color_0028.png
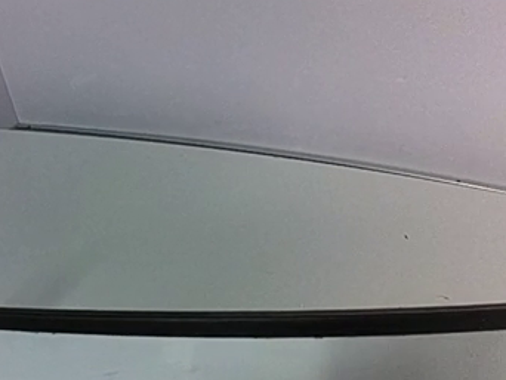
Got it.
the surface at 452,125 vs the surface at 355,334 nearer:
The surface at 355,334
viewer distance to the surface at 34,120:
0.759 m
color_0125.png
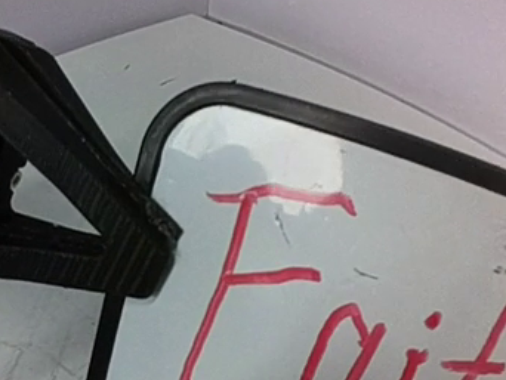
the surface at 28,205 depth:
0.367 m
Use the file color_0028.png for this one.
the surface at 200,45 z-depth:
0.582 m
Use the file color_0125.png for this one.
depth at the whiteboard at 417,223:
0.108 m
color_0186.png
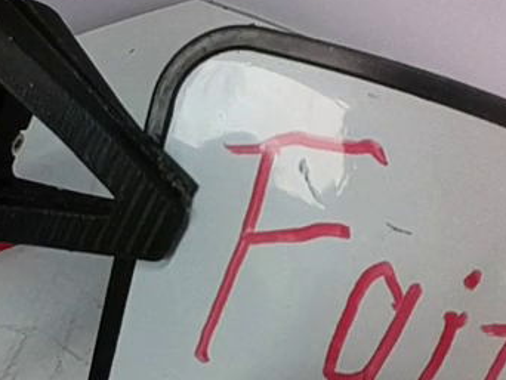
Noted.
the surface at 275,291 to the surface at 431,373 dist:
0.039 m
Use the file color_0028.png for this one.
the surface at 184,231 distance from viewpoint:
0.481 m
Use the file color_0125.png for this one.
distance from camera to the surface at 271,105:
0.114 m
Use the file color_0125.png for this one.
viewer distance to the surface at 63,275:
0.119 m
